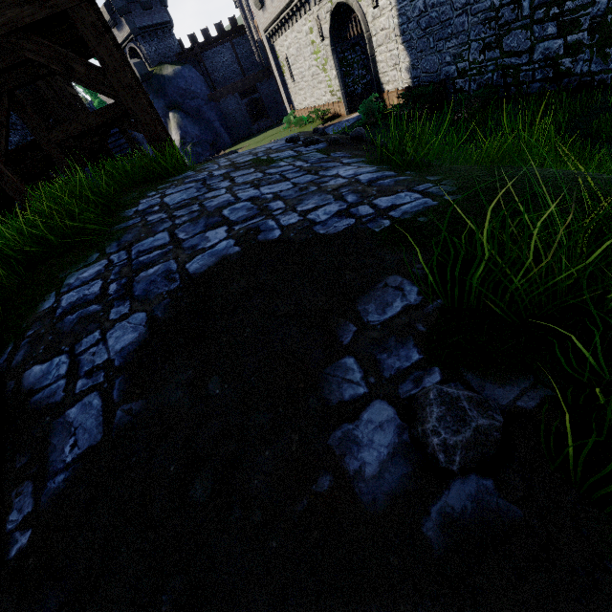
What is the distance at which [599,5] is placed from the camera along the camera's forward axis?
9.59 meters

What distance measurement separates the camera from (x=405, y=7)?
51.4 feet

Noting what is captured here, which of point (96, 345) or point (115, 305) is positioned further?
point (115, 305)

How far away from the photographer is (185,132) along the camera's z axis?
36375 mm

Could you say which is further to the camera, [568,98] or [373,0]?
[373,0]

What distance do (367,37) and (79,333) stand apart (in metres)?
24.2

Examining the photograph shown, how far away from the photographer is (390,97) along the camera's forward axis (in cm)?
1967

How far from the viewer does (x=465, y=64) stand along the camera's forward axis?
1440cm

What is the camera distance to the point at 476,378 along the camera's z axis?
3.98 feet

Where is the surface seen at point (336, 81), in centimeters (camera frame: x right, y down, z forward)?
(242, -1799, 2455)

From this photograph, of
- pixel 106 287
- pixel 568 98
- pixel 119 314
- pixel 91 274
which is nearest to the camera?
pixel 119 314

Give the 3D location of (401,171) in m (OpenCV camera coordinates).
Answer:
(0.92, -1.31, 2.97)

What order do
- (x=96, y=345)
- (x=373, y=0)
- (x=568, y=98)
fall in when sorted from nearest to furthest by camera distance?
(x=96, y=345) → (x=568, y=98) → (x=373, y=0)

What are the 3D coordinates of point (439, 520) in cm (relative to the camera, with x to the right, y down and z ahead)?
(43, 69, 98)

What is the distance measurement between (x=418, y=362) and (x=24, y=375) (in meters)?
2.50

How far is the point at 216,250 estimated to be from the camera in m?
2.44

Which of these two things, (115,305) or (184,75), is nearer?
(115,305)

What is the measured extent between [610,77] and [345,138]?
1188 cm

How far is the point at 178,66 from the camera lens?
120 feet

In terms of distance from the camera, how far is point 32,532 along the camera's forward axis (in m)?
1.41

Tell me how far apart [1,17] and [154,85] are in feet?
135

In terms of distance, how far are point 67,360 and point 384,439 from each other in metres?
2.08

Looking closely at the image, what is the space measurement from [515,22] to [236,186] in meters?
15.5
